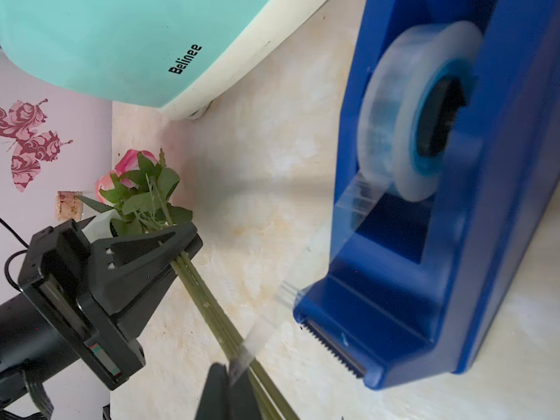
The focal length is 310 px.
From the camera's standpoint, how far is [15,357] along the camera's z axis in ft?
0.537

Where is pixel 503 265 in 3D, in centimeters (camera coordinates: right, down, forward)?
(8.0, 1.9, 12.9)

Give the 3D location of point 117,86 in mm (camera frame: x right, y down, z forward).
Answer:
(-154, -109, 268)

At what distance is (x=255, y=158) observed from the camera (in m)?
0.271

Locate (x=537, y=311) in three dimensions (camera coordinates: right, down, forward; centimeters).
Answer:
(10.0, 3.8, 14.3)

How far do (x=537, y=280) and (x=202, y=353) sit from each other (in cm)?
29.5

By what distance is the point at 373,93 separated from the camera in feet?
0.366

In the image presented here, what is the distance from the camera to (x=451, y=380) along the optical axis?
0.165 meters

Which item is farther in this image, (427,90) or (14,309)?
(14,309)

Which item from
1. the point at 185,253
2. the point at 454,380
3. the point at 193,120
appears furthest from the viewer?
the point at 193,120

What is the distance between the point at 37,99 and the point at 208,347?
61.0 centimetres

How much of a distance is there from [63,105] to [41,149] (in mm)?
103

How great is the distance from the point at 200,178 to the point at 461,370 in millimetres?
273

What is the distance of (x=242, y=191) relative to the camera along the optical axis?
284 mm

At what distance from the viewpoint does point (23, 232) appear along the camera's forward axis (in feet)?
1.808

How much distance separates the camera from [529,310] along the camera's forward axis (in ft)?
0.476

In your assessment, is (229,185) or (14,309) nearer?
(14,309)

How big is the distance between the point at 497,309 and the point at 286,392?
0.512 feet

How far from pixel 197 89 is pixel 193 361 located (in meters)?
0.280

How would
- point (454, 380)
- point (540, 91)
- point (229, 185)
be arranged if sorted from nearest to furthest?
1. point (540, 91)
2. point (454, 380)
3. point (229, 185)

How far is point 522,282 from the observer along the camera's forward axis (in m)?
0.147

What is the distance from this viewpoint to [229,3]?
7.49 inches

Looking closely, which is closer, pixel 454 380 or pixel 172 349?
pixel 454 380
